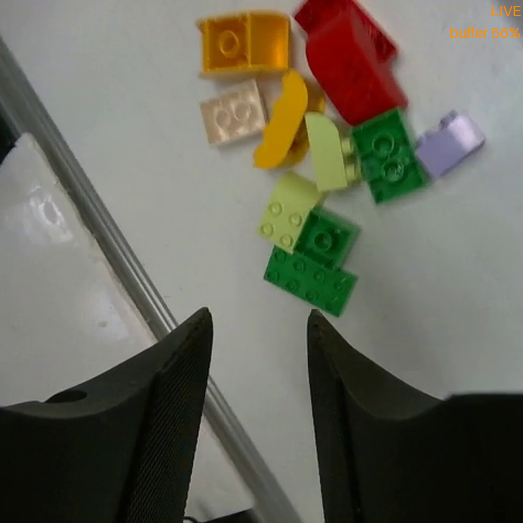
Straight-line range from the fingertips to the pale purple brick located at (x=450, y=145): 15.3 centimetres.
